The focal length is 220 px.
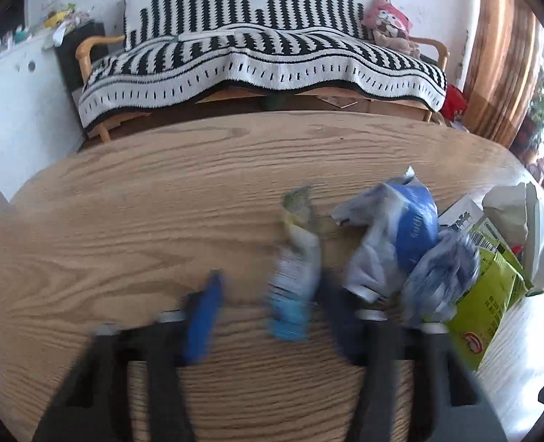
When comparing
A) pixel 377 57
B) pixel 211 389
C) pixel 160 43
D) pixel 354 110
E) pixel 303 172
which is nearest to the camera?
pixel 211 389

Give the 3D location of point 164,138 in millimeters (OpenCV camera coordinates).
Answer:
(-121, -93, 219)

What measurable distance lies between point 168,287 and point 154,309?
1.6cm

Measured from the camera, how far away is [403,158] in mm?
212

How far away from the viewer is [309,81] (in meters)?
0.66

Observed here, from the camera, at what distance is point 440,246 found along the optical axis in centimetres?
8.7

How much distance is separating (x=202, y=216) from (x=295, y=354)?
0.365 ft

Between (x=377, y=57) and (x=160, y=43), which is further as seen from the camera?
(x=160, y=43)

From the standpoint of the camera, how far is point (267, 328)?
0.11 m

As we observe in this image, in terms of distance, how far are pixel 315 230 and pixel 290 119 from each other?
15.7cm

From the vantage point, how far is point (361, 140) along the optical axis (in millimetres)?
225

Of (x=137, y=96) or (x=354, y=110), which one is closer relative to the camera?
(x=137, y=96)

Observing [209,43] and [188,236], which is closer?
[188,236]

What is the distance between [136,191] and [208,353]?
14.8cm

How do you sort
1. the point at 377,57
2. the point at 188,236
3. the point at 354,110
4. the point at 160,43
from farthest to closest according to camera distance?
the point at 354,110 > the point at 160,43 > the point at 377,57 > the point at 188,236

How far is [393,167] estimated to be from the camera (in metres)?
0.20

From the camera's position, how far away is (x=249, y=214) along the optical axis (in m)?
0.16

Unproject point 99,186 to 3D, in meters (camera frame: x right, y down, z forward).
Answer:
(-0.175, -0.035, 0.175)

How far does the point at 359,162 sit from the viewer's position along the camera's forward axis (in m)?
0.20

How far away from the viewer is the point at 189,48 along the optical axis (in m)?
0.54

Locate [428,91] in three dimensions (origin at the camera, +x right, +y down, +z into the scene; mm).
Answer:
(723, -591, 703)

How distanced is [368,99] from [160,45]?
143.1cm

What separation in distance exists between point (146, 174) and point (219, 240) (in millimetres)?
108
